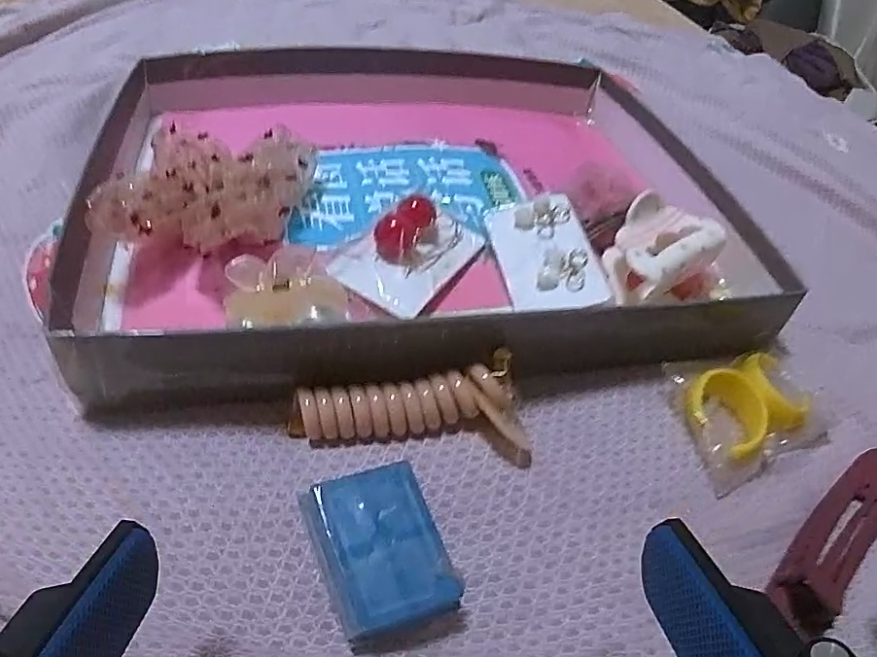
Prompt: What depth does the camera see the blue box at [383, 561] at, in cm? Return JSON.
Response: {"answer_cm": 14.4}

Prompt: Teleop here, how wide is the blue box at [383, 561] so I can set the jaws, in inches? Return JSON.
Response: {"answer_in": 1.3}

